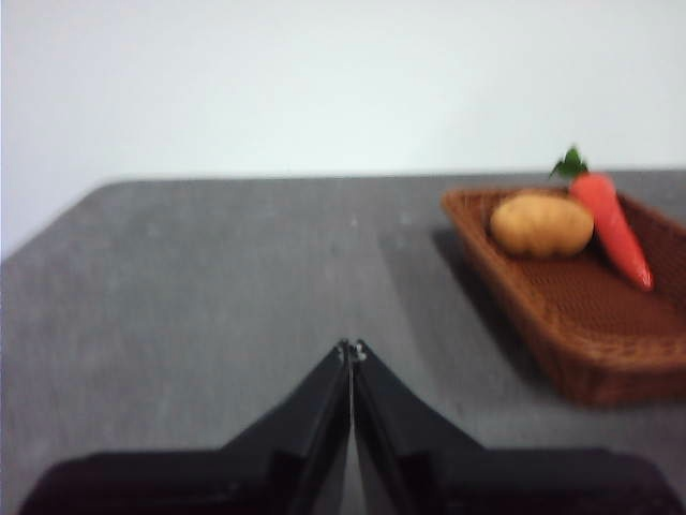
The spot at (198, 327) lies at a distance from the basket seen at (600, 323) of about 31 centimeters.
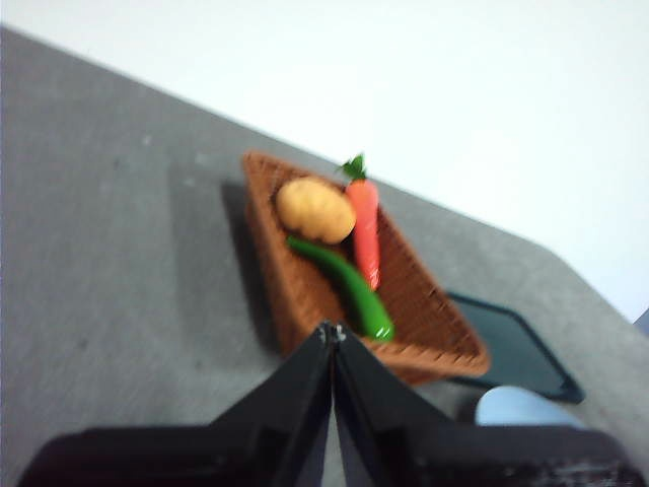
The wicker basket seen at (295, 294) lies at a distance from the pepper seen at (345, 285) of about 12 centimeters.
